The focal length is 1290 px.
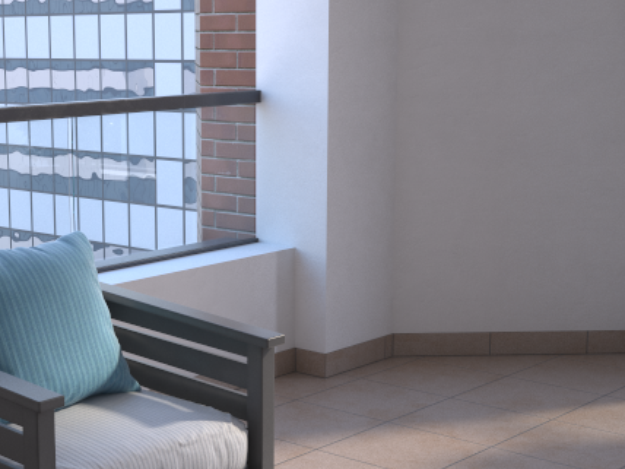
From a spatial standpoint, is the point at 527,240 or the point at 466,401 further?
the point at 527,240

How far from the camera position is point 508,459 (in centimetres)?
416

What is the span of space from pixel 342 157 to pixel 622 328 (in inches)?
56.3

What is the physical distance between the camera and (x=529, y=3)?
524cm

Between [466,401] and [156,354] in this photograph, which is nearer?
[156,354]

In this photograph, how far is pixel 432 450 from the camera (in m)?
4.22

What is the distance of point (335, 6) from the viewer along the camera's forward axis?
4.86m

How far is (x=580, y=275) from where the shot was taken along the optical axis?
5.45 m

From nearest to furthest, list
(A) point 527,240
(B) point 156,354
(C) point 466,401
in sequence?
(B) point 156,354 → (C) point 466,401 → (A) point 527,240

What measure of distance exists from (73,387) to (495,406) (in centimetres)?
202

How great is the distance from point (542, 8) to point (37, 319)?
287 centimetres

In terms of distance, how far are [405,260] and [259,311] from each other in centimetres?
73

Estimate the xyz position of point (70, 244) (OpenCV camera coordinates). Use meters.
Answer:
(-0.63, 0.03, 3.33)

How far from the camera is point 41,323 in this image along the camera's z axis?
3118 millimetres

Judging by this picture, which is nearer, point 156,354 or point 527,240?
point 156,354

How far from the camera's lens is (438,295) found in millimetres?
5388

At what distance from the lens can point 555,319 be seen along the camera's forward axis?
5.46 meters

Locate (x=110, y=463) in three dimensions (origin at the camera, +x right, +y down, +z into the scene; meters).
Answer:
(-0.45, 0.51, 2.87)

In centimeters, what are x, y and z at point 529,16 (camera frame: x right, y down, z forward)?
(84, -85, 525)

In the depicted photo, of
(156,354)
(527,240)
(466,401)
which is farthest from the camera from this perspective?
(527,240)

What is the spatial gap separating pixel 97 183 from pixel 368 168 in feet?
3.86

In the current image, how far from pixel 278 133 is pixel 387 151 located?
1.53ft

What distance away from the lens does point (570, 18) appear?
5273 mm
